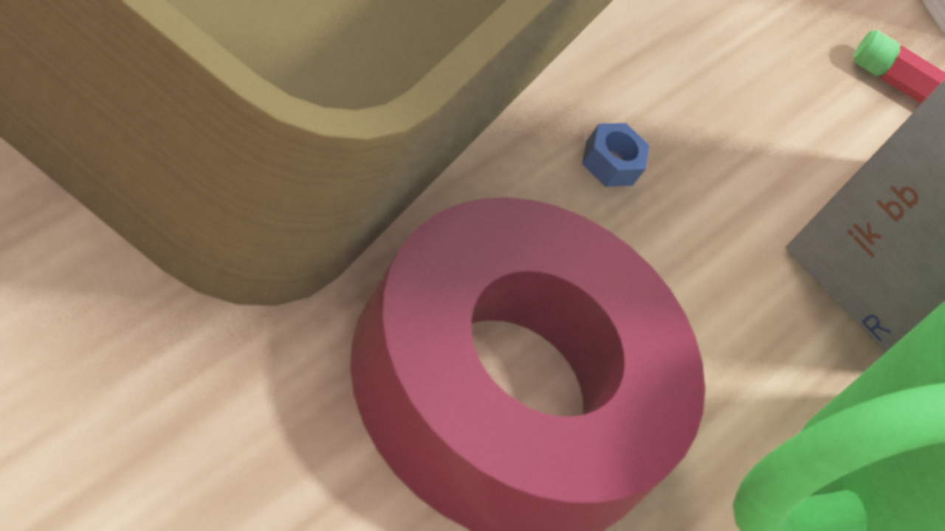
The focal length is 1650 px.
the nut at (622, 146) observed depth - 14.7 in
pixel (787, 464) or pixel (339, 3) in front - pixel (787, 464)
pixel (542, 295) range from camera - 12.9 in
